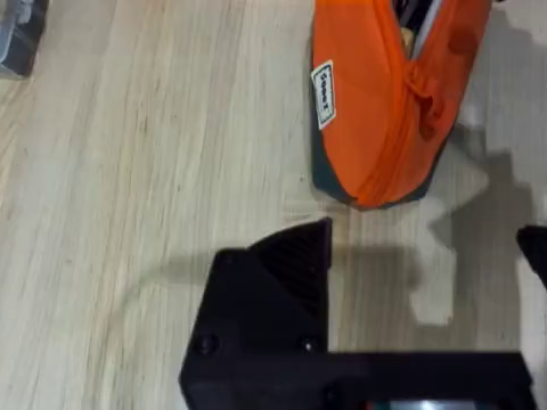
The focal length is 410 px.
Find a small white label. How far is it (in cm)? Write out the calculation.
Position in the image: (321, 74)
Edges: (321, 65), (325, 126)
Size in the image = sqrt((325 - 321)^2 + (126 - 65)^2) = 61 px
True size: about 3.7 cm
Depth = focal length * true size / size in the image = 410 * 3.7 / 61 = 24.9 cm
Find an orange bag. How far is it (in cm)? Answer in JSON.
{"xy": [388, 97], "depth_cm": 20.8}
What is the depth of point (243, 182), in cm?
28.5
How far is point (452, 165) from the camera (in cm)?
29.5
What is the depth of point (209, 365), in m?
0.109
